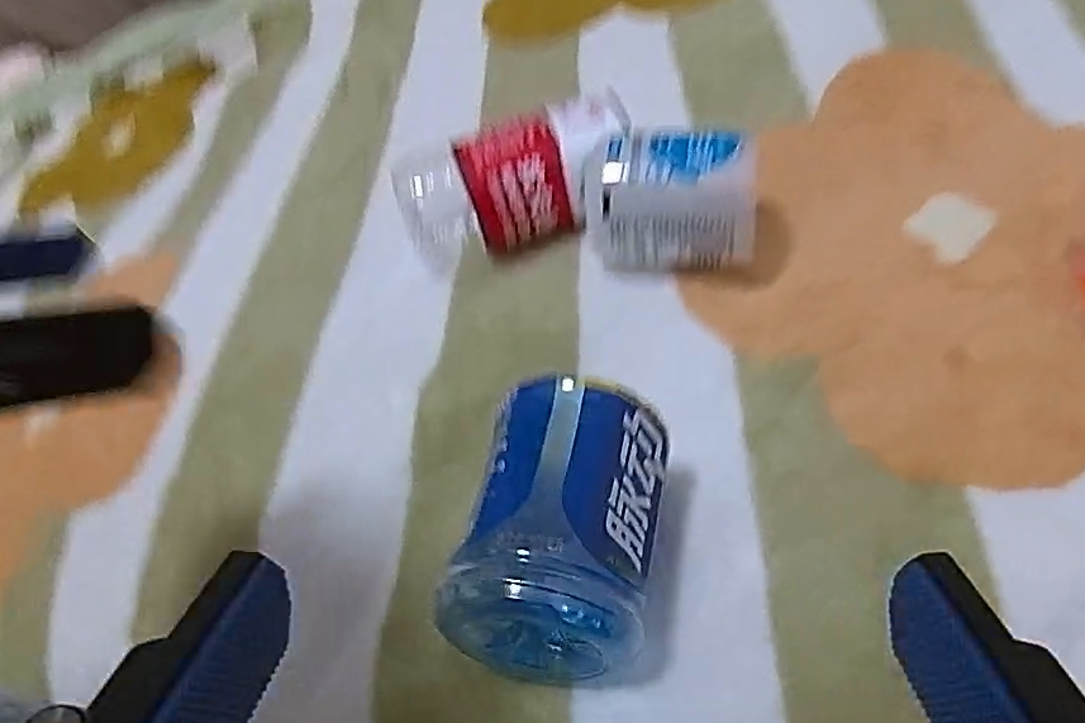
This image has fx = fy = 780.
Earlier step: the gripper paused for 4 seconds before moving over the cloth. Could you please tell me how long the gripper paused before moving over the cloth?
4 seconds
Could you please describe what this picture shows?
Three small labelled containers lie on a striped, flower-patterned cloth, with the dark blue and black tips of a gripper at the bottom edge.
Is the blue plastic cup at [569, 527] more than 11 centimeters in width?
no
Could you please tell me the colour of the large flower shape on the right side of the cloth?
Light orange
